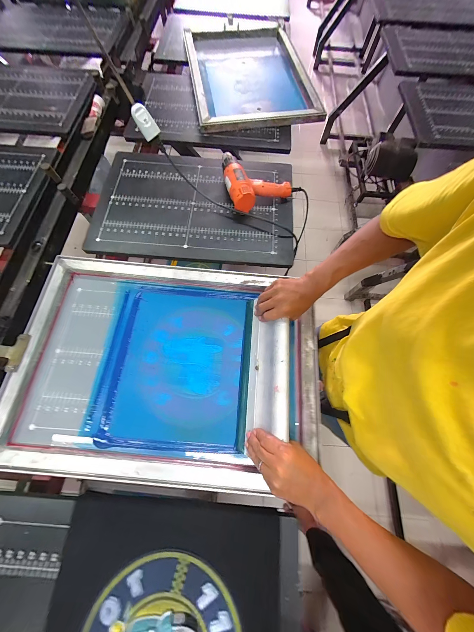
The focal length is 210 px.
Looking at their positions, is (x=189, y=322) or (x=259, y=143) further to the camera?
(x=259, y=143)

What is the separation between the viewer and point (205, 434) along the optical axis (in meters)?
0.435

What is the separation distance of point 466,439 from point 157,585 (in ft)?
1.740

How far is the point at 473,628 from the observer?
0.680 feet

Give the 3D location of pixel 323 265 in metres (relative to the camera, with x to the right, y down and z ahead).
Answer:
(0.169, -0.099, 0.402)

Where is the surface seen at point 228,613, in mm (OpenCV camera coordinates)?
(-15, 509, 355)

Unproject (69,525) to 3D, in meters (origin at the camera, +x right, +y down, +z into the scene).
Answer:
(-0.317, 0.396, 0.392)

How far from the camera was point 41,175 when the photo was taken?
2.004 ft

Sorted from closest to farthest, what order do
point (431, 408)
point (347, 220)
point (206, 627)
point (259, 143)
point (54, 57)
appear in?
point (431, 408)
point (206, 627)
point (259, 143)
point (54, 57)
point (347, 220)

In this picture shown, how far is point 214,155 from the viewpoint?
0.805m

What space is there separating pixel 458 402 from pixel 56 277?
2.503 feet

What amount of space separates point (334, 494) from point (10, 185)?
1.177 m

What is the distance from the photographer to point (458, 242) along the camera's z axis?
20.2 cm

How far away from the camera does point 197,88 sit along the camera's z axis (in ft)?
2.678

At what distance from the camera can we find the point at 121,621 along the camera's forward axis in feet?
1.137

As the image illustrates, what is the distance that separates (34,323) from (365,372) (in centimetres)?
69.0

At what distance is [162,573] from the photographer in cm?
36.7

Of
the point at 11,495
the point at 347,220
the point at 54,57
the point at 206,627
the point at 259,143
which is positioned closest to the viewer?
the point at 206,627

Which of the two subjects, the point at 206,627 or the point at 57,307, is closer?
the point at 206,627

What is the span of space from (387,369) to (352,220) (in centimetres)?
193.1

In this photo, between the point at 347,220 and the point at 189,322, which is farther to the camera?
the point at 347,220

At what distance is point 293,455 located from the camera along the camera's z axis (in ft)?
1.051

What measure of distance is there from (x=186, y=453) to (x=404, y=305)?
46.2 centimetres
